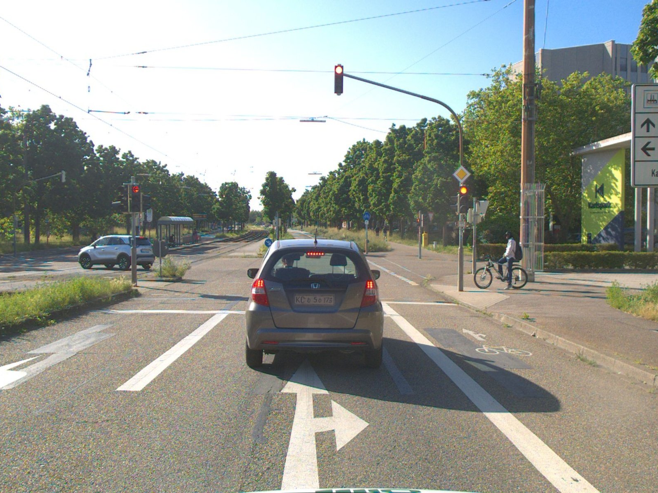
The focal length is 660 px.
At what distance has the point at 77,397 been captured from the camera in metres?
6.34

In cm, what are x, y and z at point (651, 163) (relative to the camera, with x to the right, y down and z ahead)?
(589, -144, 1209)

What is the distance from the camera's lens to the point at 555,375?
7834 mm

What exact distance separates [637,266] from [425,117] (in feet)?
125

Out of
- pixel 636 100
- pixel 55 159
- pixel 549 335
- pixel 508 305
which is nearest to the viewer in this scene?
pixel 549 335

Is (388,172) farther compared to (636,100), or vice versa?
(388,172)

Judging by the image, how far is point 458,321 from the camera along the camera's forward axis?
13.2 meters

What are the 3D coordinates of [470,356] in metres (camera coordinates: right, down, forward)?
(1.92, 1.43, 9.01)

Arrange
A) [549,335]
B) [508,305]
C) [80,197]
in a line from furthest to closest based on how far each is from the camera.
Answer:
[80,197]
[508,305]
[549,335]

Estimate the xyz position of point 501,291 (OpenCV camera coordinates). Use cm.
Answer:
(516, 129, 1978)

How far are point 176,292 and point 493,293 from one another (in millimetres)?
9087

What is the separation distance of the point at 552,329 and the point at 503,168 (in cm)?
4814

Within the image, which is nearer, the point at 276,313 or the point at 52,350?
the point at 276,313

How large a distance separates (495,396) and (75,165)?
6813 cm

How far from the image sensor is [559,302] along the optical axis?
1649 centimetres

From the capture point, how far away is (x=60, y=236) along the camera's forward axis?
254ft

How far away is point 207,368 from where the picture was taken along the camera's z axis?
25.8 feet

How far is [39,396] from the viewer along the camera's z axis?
20.9 feet

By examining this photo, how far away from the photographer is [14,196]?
2335 inches

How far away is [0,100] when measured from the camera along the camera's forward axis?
56.5m

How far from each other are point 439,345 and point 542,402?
136 inches

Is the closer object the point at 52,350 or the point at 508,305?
the point at 52,350

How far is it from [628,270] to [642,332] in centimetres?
2443
